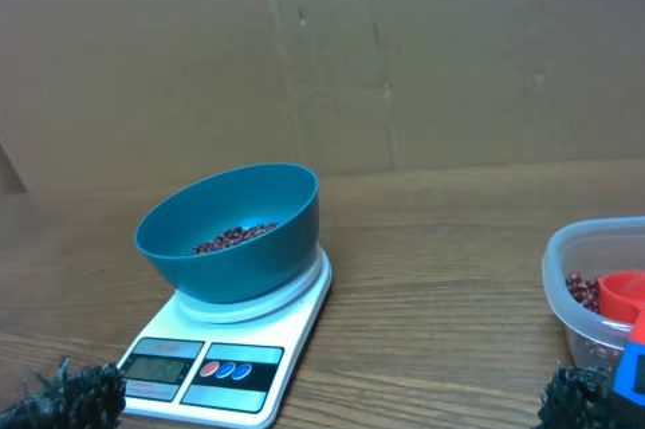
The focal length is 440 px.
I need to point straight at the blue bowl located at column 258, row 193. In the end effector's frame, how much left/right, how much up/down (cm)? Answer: left 8.7 and down 8.7
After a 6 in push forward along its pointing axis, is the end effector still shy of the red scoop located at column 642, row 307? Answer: no
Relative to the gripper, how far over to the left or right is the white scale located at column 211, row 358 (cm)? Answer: left 10.1
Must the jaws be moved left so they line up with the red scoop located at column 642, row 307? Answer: no
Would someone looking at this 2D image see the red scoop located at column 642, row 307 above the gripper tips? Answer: yes
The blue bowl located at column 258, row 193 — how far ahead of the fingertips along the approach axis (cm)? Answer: 36.9
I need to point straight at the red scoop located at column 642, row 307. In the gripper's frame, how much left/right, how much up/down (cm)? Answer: right 16.5 and down 6.4
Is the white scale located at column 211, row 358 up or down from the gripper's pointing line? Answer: down
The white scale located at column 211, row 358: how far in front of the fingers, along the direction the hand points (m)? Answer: 0.200
